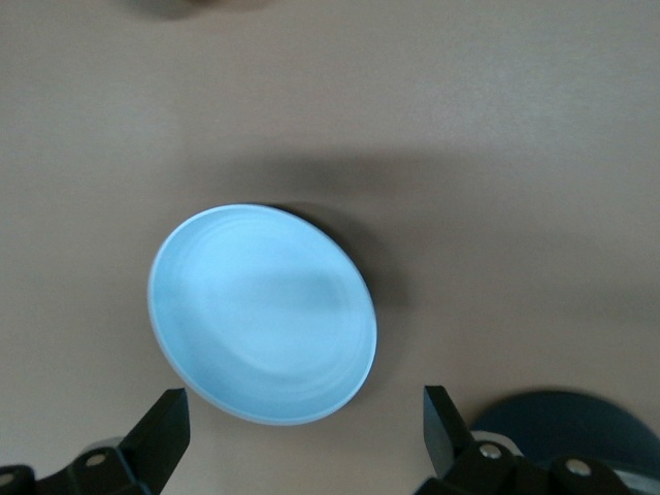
The side offset from the fingertips to the blue plate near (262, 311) works out to 2 in to the left.
Only counting the approach direction, the blue plate is forward of the fingertip plane by 7 in.
